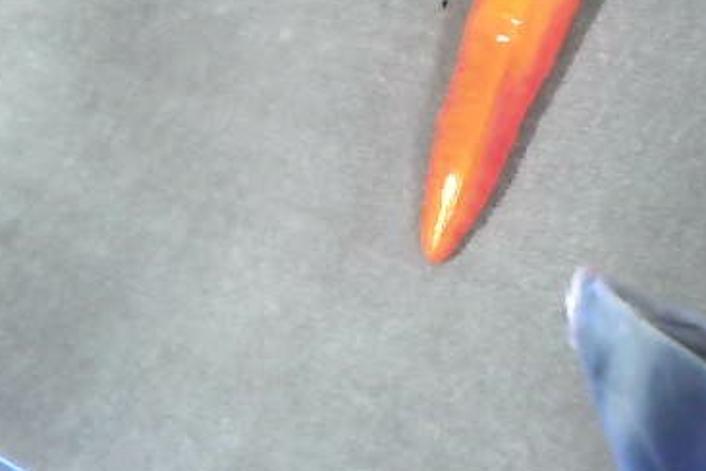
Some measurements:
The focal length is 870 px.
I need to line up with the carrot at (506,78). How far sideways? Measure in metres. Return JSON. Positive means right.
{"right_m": 0.089}

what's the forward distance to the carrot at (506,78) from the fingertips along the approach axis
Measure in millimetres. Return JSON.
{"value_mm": 209}

